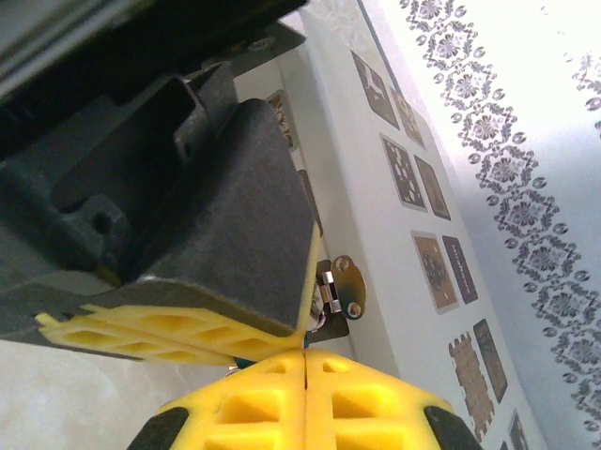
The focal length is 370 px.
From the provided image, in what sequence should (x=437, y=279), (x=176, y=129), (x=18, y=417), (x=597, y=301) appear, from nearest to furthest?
(x=176, y=129), (x=18, y=417), (x=437, y=279), (x=597, y=301)

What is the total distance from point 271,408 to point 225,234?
36mm

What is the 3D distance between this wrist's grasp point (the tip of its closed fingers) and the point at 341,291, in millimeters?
38

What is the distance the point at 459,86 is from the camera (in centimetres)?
48.2

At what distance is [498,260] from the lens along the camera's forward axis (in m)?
0.48

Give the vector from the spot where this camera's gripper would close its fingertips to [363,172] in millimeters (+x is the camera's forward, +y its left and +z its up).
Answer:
(55, -25, 58)

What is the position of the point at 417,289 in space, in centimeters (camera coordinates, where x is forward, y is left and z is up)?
(15.5, -4.9, -2.5)

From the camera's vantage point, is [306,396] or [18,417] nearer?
[306,396]

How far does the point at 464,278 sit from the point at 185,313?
20.2cm

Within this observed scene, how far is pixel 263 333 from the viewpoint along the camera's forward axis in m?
0.07

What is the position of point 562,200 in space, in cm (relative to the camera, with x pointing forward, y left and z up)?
(43.0, -30.8, 3.4)

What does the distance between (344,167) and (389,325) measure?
0.188 ft

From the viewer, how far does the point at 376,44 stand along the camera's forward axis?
49.6 centimetres

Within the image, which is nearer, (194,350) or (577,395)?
(194,350)

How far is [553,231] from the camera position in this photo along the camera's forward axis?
440mm

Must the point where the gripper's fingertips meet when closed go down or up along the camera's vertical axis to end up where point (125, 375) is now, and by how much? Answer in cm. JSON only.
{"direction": "down", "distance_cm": 3.0}

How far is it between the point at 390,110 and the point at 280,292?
0.17 m

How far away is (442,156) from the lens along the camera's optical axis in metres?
0.51

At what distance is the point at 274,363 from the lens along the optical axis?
0.268ft

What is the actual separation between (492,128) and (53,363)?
50.1cm

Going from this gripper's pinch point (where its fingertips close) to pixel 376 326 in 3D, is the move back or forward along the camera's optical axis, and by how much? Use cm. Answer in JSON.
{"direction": "forward", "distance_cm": 2.9}

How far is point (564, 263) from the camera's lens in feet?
1.44

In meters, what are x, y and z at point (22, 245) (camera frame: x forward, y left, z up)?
(0.041, 0.032, -0.002)

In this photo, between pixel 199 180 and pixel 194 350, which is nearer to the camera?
pixel 199 180

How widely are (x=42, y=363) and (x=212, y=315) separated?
128mm

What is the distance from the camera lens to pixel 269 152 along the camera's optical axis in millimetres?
83

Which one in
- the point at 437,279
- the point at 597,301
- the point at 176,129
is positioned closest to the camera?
the point at 176,129
